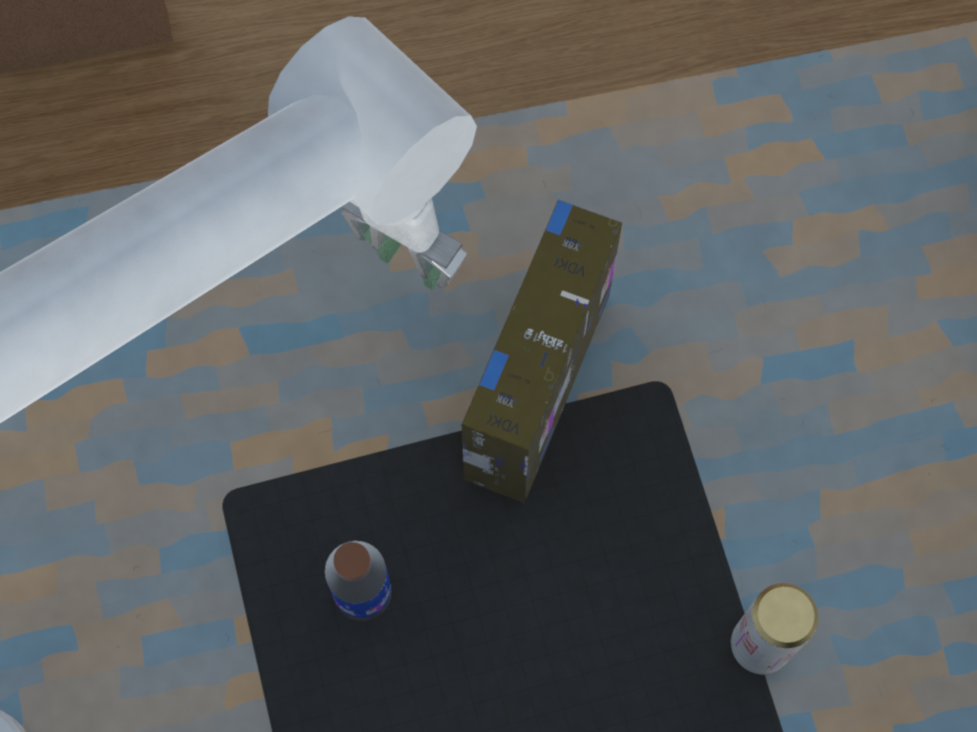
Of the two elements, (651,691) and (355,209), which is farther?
(651,691)

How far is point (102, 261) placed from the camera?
923mm

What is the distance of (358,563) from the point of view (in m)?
1.352

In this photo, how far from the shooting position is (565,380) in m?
1.440

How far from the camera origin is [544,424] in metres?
1.399

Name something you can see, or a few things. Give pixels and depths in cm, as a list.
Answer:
- bottle [358,580]: 136.4 cm
- box [539,351]: 137.3 cm

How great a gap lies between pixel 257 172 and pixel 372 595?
19.97 inches

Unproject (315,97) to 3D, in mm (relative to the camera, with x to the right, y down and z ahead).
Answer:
(-107, -167, 1030)

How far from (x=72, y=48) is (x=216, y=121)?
0.795 feet

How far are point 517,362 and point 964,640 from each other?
1.547 feet

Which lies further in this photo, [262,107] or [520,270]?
[262,107]

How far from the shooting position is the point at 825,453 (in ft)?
4.979

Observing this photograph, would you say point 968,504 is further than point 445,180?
Yes

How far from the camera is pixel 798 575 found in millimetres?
1479

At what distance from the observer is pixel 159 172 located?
2.458m

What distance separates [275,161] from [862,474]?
734 mm

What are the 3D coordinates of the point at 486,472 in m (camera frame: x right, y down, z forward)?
(-0.002, 0.093, 1.455)

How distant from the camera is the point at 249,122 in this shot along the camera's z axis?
2.486 m
